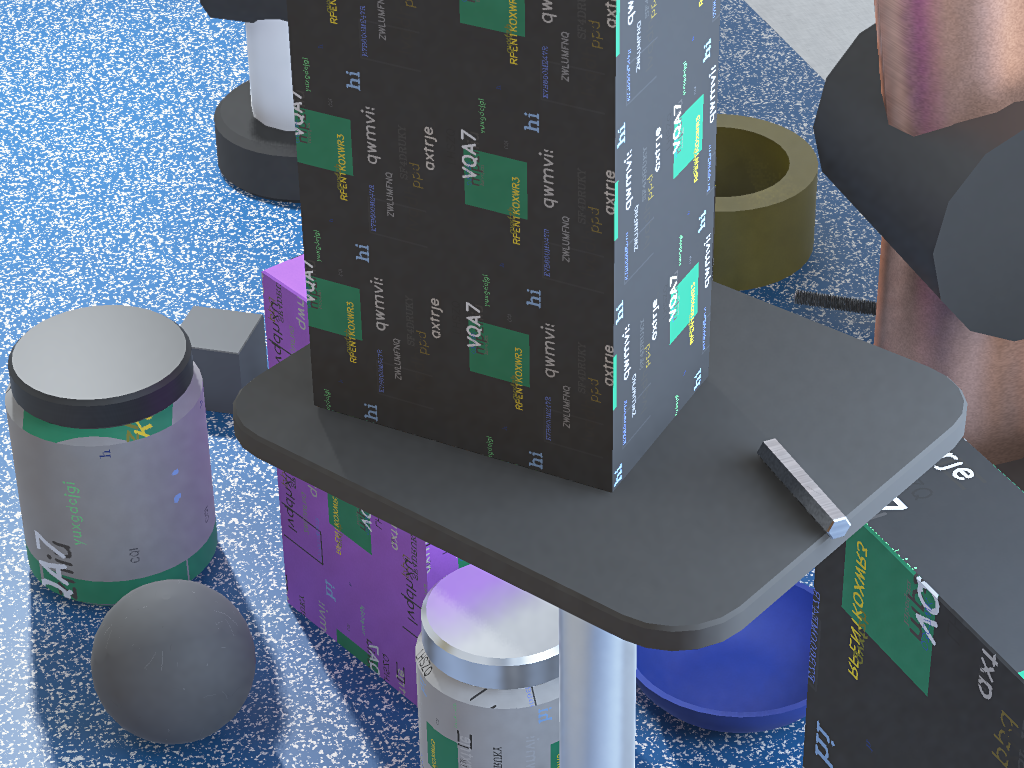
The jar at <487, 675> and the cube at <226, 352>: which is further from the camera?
cube
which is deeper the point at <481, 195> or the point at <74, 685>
point at <74, 685>
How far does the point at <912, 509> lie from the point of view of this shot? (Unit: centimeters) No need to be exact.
85
